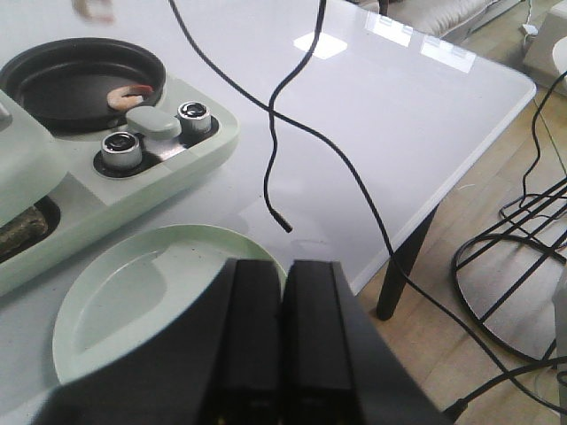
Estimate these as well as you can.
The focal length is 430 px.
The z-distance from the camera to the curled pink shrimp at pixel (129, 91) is 479mm.
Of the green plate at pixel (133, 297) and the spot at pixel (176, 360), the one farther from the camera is the green plate at pixel (133, 297).
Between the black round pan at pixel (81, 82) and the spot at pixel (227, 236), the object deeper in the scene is the black round pan at pixel (81, 82).
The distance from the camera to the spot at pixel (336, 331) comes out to 82mm.
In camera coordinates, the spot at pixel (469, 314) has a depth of 1337mm.
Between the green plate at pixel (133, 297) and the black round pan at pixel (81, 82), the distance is 268mm.
